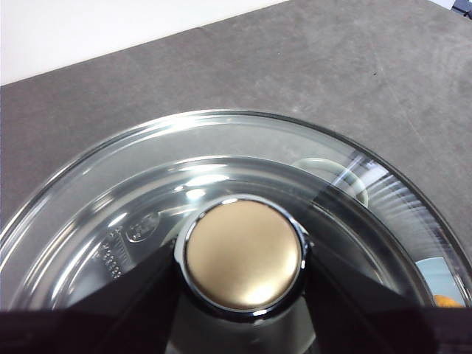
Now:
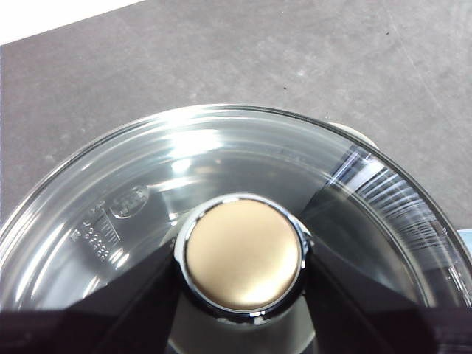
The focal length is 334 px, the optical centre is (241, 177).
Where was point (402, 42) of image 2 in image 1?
[388, 82]
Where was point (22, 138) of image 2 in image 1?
[38, 166]
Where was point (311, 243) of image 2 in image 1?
on the gripper
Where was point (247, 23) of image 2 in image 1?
[246, 63]
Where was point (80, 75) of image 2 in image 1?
[92, 109]
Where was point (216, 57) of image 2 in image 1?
[218, 93]
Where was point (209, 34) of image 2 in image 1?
[212, 72]
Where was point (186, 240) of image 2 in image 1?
moved
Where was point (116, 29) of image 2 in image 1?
[126, 67]
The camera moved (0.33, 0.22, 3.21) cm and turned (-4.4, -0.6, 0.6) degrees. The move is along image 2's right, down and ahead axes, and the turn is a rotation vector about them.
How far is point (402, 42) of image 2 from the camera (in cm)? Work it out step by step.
In image 1: (388, 82)
Lens distortion: small
With the camera's turn undone = (388, 82) rotated by (4.4, 0.6, -0.6) degrees = (395, 51)
Disparity in y = 51 - 42 = 9 px, too small to triangulate
Depth by eye ≈ 53.0 cm
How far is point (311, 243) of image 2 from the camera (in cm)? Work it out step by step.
In image 1: it moves with the camera, so can't triangulate
Depth by eye ≈ 11.8 cm
